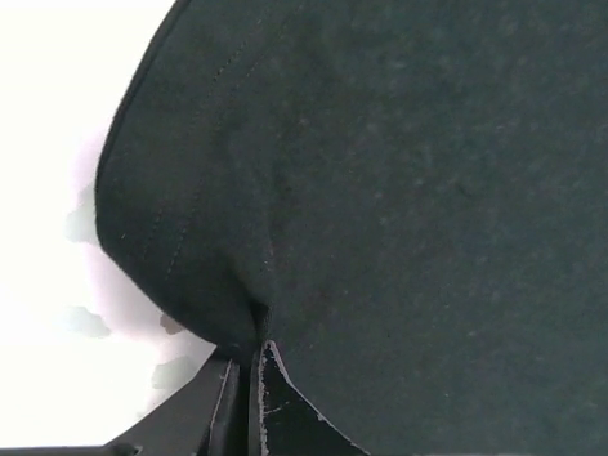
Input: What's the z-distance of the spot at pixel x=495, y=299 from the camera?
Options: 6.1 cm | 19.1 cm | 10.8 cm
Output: 19.1 cm
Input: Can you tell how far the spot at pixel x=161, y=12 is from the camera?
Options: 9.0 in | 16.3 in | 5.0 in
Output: 5.0 in
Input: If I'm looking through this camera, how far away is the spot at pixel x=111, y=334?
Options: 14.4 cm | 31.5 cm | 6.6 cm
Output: 14.4 cm
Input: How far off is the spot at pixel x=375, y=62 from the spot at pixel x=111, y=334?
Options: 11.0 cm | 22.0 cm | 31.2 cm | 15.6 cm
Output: 11.0 cm
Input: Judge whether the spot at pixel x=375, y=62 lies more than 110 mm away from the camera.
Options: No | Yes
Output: Yes
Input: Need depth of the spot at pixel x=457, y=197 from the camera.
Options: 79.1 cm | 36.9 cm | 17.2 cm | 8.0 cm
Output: 17.2 cm
